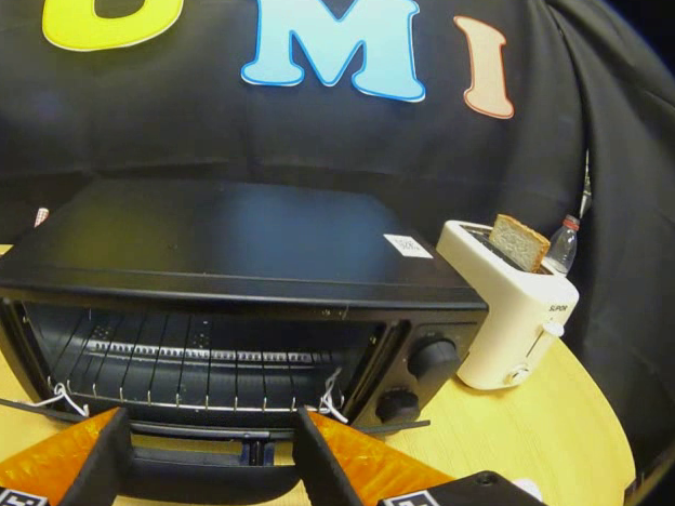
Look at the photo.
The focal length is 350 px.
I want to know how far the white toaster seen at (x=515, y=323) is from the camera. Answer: I'd estimate 36.3 centimetres.
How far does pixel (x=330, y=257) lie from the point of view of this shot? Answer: About 24.5 centimetres from the camera.
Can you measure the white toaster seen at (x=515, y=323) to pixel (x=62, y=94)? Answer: They're about 81.5 centimetres apart.
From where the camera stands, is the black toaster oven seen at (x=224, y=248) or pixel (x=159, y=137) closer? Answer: The black toaster oven seen at (x=224, y=248), it seems.
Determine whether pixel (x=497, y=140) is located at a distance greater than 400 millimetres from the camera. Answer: Yes
